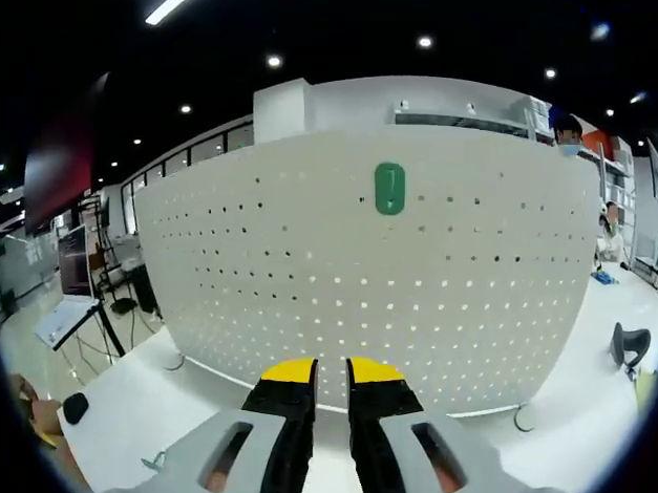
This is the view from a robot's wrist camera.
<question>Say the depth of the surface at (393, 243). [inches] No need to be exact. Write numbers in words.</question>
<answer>eight inches</answer>
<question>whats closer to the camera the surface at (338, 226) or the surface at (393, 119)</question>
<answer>the surface at (338, 226)</answer>
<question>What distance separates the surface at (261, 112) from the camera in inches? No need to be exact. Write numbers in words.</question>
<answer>ninety-three inches</answer>
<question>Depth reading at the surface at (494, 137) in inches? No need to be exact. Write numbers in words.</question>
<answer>five inches</answer>
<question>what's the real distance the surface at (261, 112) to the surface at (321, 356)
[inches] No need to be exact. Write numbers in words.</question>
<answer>one hundred sixteen inches</answer>
